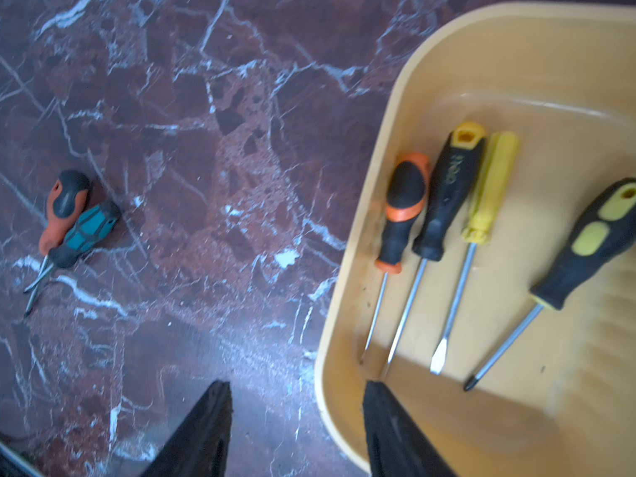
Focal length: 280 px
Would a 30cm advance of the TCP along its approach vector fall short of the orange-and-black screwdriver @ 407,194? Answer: no
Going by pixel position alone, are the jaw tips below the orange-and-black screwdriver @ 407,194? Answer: yes
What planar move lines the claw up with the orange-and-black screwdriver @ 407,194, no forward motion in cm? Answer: right 7.3 and up 2.3
